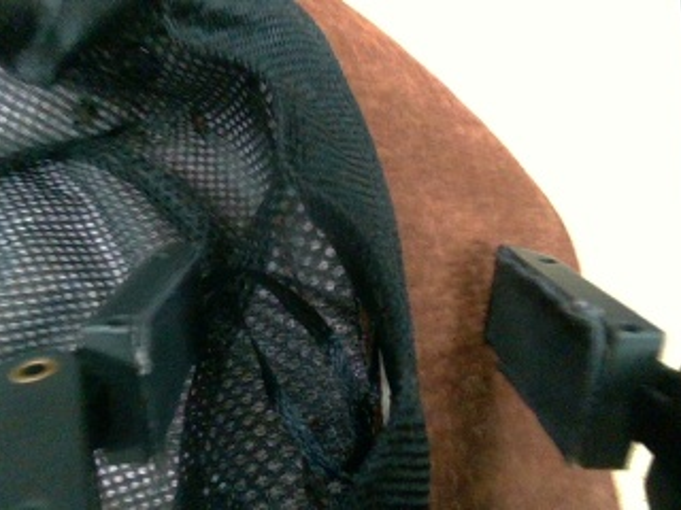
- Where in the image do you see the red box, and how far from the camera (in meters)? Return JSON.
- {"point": null, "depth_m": null}
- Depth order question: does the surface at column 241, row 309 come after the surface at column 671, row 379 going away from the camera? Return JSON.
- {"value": true}
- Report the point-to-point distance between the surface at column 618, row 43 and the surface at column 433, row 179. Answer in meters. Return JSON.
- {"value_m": 0.160}
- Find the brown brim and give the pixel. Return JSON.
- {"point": [456, 232]}
